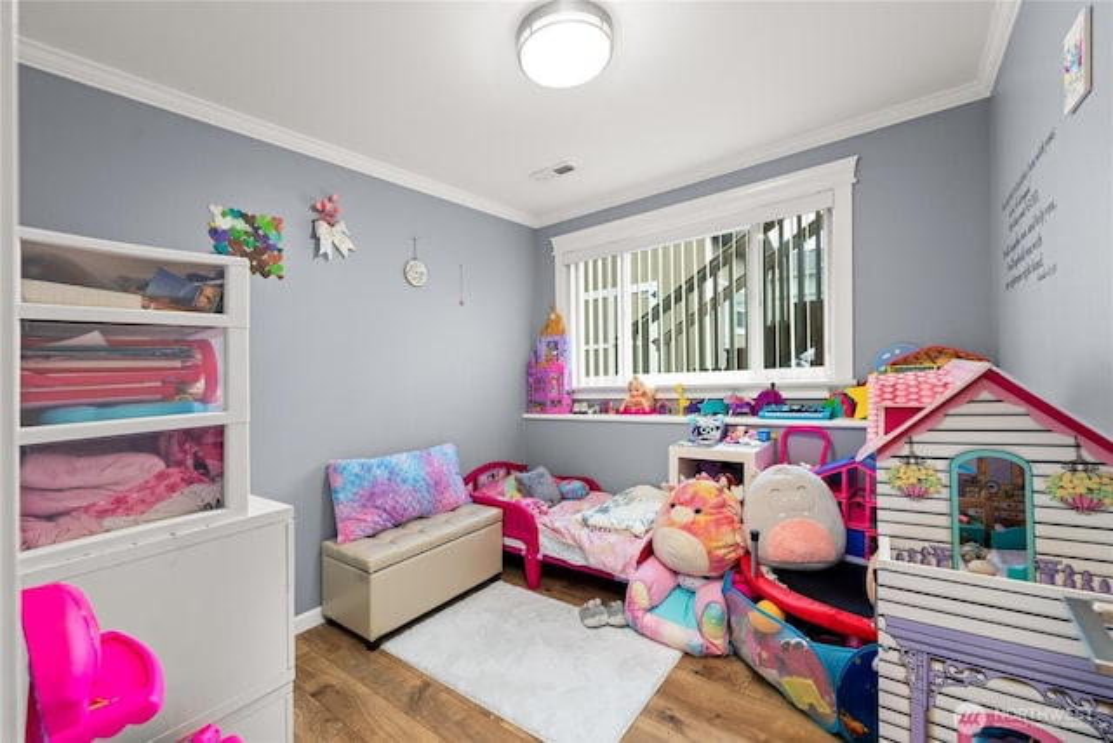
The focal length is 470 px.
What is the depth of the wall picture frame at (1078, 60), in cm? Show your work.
Endpoints: (1077, 14), (1077, 109)
True size ≈ 23.7 cm
Size in the image = 109 - 14 = 95 px
Distance from the camera = focal length * true size / size in the image = 470 * 23.7 / 95 = 117.3 cm
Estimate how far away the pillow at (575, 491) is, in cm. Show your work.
Endpoints: (558, 489), (589, 489)
True size ≈ 22.9 cm
Size in the image = 589 - 558 = 31 px
Distance from the camera = focal length * true size / size in the image = 470 * 22.9 / 31 = 347.2 cm
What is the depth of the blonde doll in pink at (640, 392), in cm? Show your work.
Endpoints: (636, 374), (636, 414)
True size ≈ 29.2 cm
Size in the image = 414 - 374 = 40 px
Distance from the camera = focal length * true size / size in the image = 470 * 29.2 / 40 = 343.1 cm
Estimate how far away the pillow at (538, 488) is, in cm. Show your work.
Endpoints: (517, 483), (557, 484)
True size ≈ 28.9 cm
Size in the image = sqrt((557 - 517)^2 + (484 - 483)^2) = 40 px
Distance from the camera = focal length * true size / size in the image = 470 * 28.9 / 40 = 339.6 cm
